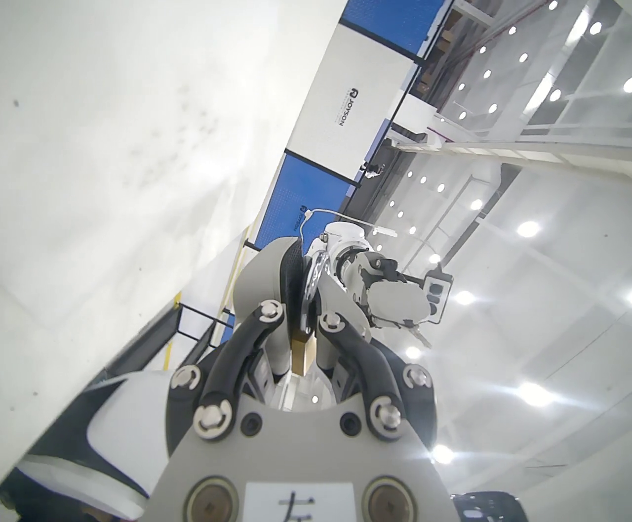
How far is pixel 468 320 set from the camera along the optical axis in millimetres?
6104

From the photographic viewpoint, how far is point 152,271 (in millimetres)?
272

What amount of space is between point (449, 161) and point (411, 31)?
6920 mm

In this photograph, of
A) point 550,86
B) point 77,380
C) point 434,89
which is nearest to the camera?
point 77,380

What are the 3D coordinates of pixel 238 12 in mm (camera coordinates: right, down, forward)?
(-57, -205, 180)

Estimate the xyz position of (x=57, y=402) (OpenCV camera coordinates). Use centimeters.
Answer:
(-23.9, 13.6, 20.3)

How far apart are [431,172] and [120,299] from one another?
1037.6cm

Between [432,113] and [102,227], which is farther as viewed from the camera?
[432,113]

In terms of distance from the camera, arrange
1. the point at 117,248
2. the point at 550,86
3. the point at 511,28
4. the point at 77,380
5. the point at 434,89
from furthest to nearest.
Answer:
the point at 434,89
the point at 511,28
the point at 550,86
the point at 77,380
the point at 117,248

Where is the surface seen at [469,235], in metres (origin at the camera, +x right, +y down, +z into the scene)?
(4.842, -0.764, 6.849)

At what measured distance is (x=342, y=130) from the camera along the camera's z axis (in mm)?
2989

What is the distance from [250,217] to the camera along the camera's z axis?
2.106 ft

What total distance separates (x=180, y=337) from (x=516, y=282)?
711.9cm

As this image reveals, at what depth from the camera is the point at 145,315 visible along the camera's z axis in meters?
0.315

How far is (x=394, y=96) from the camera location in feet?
8.937

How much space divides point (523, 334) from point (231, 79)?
7.293 metres

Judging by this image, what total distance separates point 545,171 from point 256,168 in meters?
7.892

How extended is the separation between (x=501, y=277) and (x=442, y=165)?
4659 mm

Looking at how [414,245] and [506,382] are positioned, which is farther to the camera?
[414,245]

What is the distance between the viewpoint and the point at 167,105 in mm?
166

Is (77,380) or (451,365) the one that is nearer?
(77,380)

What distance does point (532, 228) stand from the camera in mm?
5381

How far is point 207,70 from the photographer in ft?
0.607
